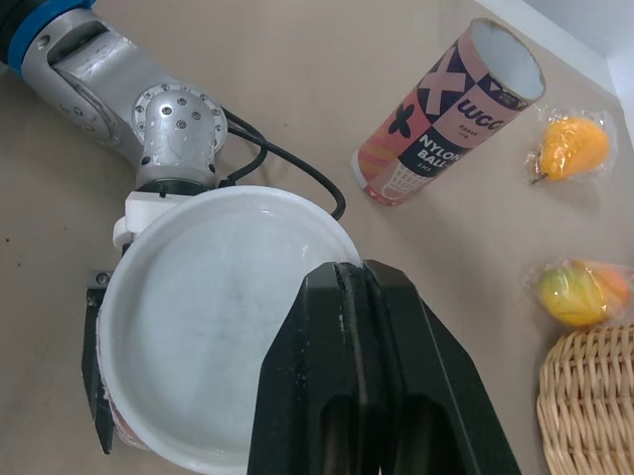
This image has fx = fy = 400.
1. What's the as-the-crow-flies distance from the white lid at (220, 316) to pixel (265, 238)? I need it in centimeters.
2.3 centimeters.
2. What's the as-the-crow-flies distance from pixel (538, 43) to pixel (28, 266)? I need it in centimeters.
76.7 centimeters.
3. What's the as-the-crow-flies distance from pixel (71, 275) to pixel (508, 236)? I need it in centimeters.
39.6 centimeters.
